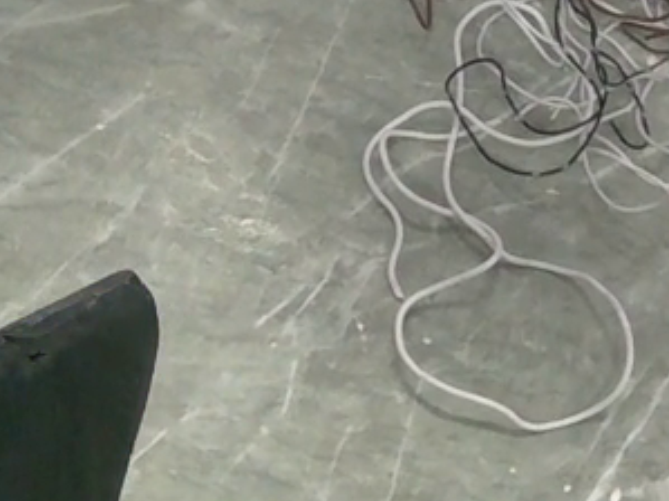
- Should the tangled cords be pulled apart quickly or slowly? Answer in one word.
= Slowly
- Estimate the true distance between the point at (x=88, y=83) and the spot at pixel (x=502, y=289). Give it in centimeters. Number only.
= 18.2
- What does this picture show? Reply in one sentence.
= A loose tangle of white, black and brownish cords lies on a scuffed grey-green surface, with a dark gripper finger at the lower left.
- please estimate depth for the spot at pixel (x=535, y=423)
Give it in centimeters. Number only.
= 37.7
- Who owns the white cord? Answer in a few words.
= Can't tell from the photo.
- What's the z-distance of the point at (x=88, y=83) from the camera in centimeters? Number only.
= 39.1
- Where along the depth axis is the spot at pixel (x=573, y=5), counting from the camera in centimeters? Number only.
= 42.5
